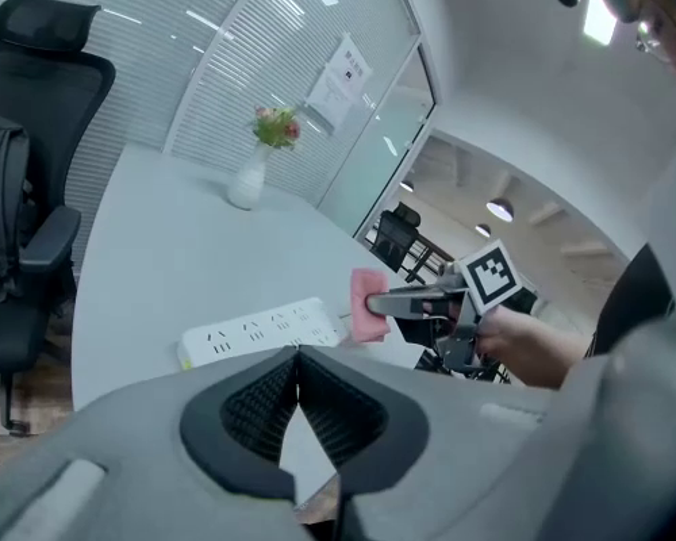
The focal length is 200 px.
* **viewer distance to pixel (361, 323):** 0.290 m
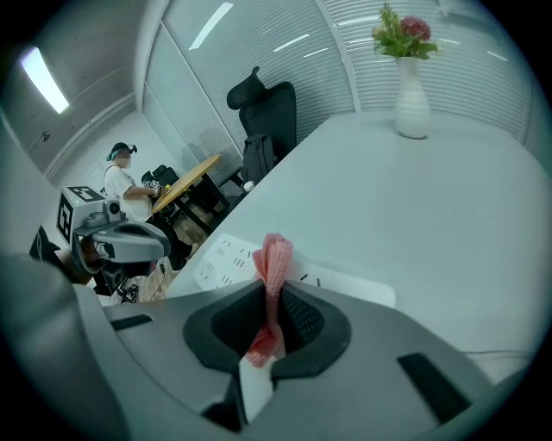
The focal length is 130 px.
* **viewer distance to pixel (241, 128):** 1.042 m
